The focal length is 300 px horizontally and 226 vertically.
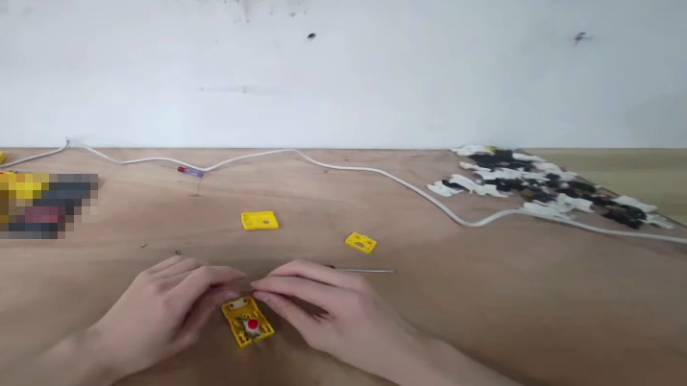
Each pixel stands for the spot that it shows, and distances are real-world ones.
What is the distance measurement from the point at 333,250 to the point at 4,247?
0.45m

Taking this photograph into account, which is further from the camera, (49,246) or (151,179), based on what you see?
(151,179)

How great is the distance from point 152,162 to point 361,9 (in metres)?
0.51

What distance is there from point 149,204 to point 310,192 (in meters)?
0.27

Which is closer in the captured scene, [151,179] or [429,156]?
[151,179]

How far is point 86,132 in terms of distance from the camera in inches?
18.69

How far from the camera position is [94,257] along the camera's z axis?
0.33 m

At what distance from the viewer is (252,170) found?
1.858ft

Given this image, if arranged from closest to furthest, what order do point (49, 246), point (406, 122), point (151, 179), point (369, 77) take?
point (49, 246) < point (151, 179) < point (369, 77) < point (406, 122)

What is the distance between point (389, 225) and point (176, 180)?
34.7cm

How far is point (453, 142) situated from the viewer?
828 millimetres

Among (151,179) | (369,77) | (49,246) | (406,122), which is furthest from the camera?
(406,122)

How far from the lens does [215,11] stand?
0.41 m

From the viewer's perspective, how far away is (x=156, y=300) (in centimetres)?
23.1

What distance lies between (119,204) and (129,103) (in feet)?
0.89

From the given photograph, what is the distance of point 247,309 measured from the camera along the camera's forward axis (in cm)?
33.9

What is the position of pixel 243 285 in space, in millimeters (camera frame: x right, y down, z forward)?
(-91, 117, 297)

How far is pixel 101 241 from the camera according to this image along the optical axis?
1.141 ft

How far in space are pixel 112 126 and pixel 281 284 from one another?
1.694 ft

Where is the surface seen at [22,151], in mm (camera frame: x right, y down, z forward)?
(-649, -97, 443)

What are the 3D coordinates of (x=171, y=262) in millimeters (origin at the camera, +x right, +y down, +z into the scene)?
(-162, 96, 282)

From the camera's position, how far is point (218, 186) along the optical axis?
19.58 inches

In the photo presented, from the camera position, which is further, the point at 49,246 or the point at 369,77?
the point at 369,77
